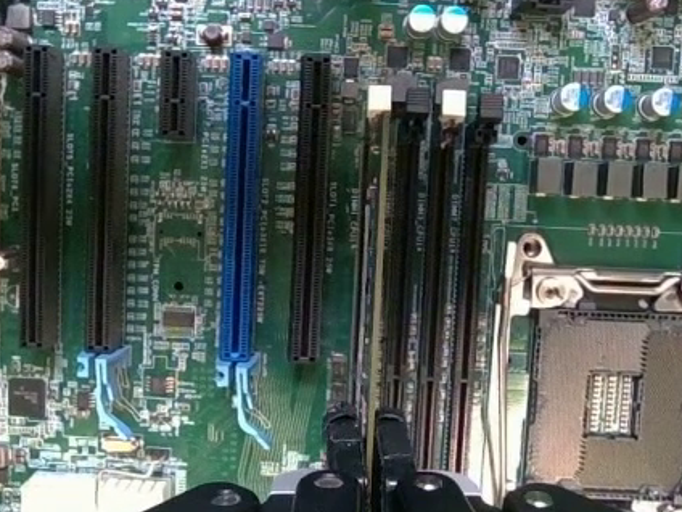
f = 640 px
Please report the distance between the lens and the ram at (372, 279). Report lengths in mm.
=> 192 mm
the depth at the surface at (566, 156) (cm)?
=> 19.3 cm
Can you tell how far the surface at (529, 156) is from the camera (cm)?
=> 19.3 cm
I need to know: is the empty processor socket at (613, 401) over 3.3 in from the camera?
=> yes
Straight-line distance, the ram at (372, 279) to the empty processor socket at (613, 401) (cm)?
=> 8.3 cm
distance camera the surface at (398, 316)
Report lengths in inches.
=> 7.6 in
